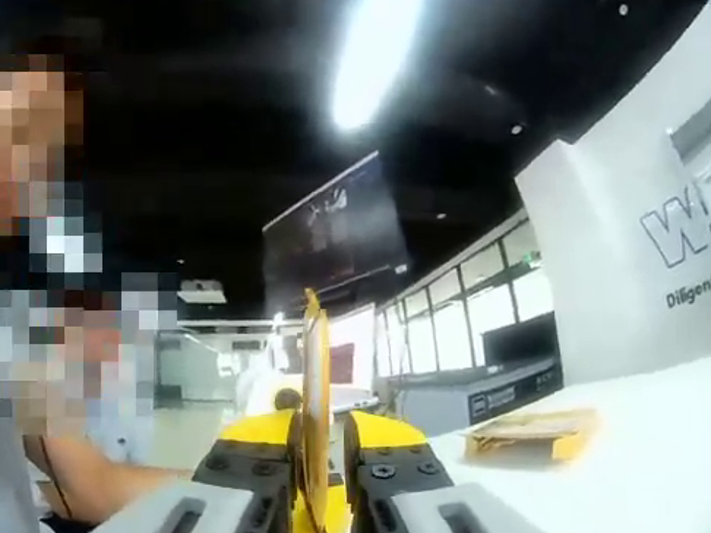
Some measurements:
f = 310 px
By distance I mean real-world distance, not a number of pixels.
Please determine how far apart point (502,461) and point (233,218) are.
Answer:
3.23 m
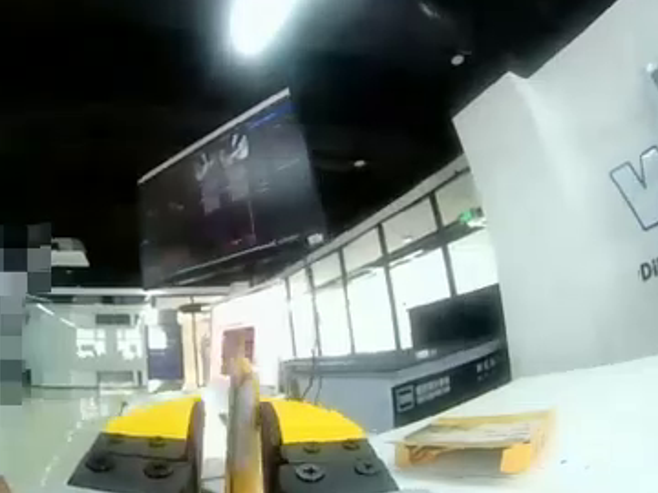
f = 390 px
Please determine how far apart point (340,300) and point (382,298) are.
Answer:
0.82 m
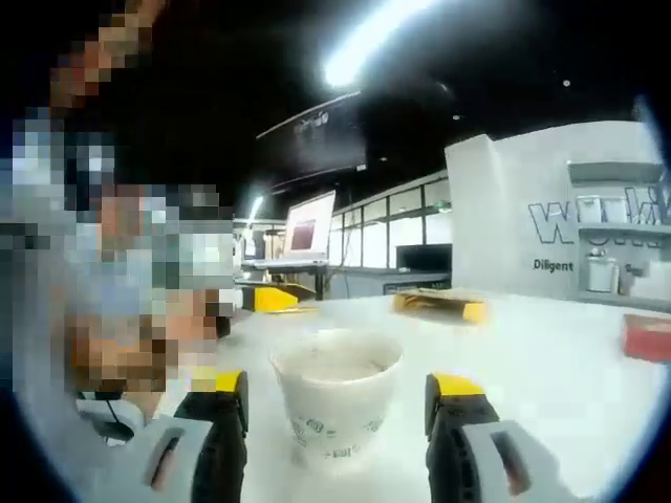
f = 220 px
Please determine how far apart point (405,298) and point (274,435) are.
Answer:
0.49 m
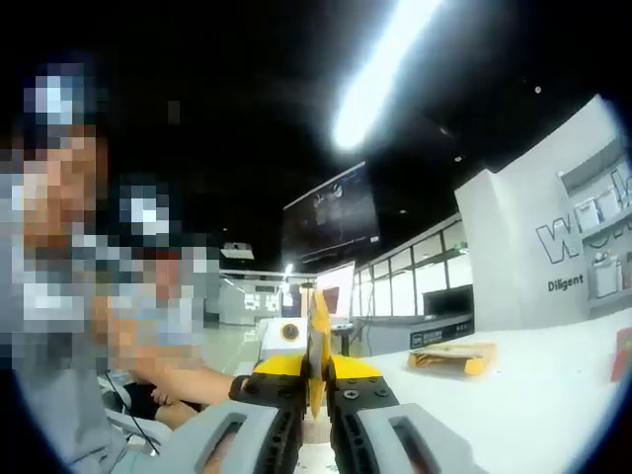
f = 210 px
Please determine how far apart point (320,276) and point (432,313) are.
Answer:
3.38 m
